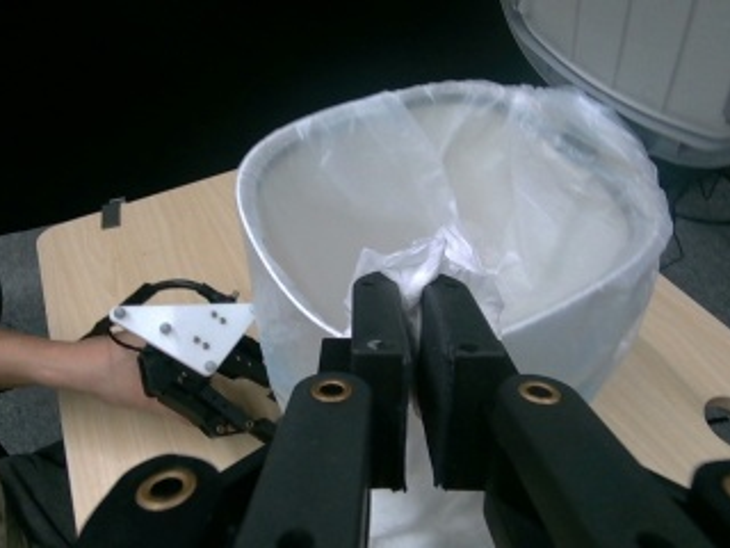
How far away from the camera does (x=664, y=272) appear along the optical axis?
4.863 feet

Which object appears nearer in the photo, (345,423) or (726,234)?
(345,423)

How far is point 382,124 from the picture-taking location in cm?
31.4

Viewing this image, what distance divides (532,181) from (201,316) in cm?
22.8

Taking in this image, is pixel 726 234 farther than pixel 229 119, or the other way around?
pixel 726 234

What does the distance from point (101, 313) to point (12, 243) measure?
1.241m

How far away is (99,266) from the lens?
0.540 metres

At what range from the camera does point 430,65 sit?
155.2 cm

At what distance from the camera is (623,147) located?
264 millimetres

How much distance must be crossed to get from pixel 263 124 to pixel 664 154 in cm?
127.4

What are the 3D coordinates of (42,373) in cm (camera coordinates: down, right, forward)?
(7.5, -24.3, 36.5)

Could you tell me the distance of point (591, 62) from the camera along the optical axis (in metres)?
0.279

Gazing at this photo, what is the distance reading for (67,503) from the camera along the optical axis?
0.465m

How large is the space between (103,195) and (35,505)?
3.394ft

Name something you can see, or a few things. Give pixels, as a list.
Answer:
- tissue (443, 259)

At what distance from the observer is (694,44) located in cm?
21.8

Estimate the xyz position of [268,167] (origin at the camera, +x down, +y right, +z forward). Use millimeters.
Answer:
(-60, -55, 279)
